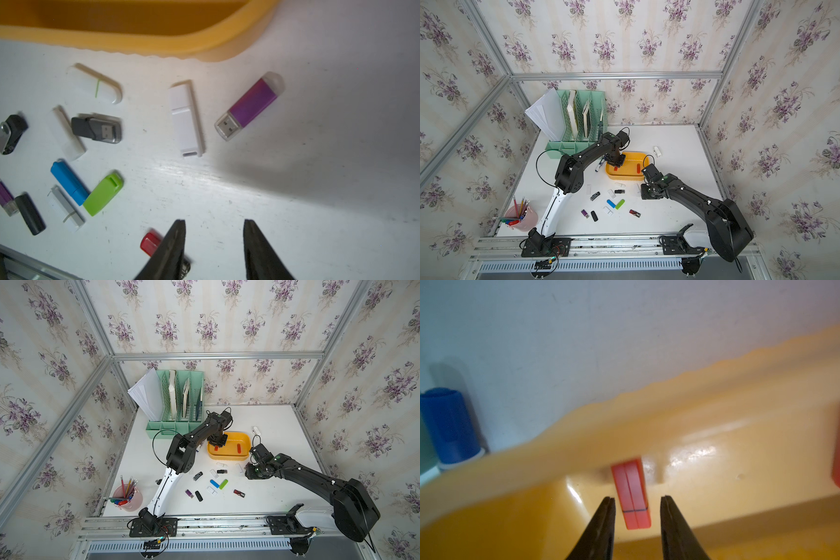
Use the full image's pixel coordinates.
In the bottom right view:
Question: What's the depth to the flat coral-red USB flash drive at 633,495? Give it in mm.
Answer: 99 mm.

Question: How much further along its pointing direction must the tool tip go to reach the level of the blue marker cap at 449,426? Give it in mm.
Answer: 7 mm.

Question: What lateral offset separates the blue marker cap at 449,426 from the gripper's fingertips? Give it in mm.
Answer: Left by 94 mm.

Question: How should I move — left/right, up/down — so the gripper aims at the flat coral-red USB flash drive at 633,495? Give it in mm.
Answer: Left by 4 mm, then up by 1 mm.

